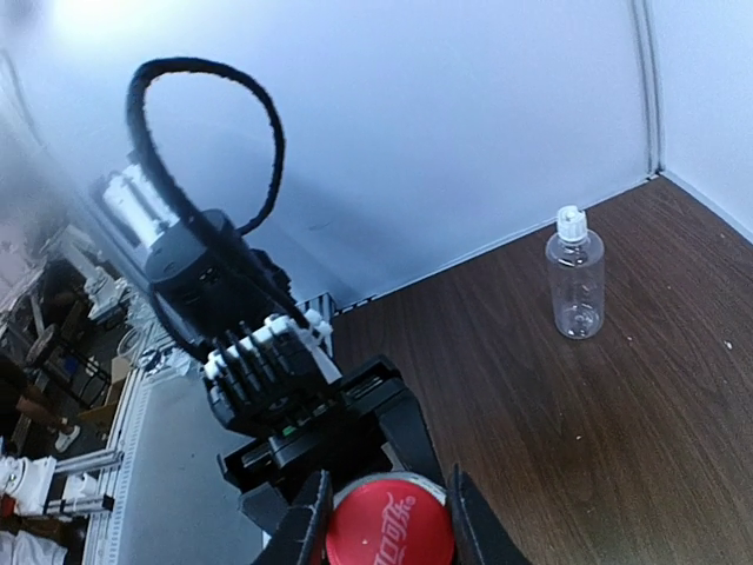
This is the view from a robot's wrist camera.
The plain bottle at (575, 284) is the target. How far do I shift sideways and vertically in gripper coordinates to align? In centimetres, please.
The gripper should go 21.7 cm to the right and 8.5 cm down.

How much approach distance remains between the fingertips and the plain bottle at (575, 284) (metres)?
Roughly 0.321 m ahead of the tips.

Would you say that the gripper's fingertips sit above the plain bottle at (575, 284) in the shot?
No.

